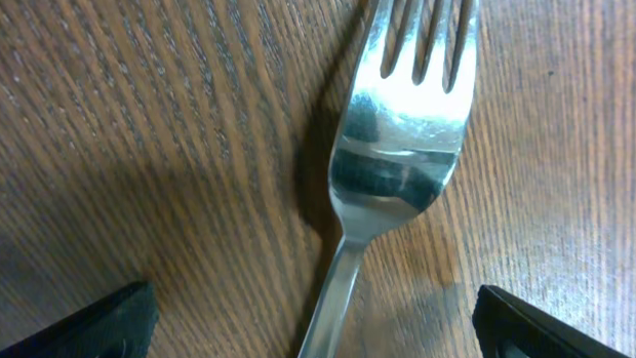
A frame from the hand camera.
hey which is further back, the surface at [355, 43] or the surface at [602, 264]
the surface at [602, 264]
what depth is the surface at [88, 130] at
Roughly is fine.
approx. 8 cm
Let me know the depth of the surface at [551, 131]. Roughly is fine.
approx. 9 cm
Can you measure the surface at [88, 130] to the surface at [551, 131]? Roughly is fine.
approx. 12 cm
